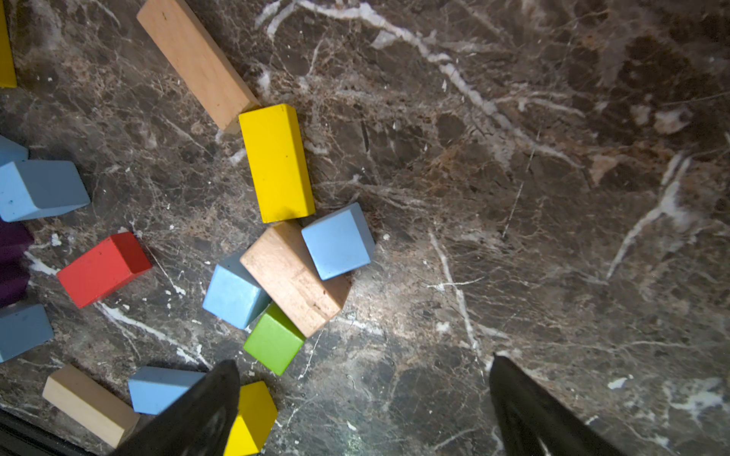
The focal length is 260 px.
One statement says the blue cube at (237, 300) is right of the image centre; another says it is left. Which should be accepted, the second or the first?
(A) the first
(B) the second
(B)

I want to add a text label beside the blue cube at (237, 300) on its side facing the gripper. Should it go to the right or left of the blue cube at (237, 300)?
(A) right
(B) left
(A)

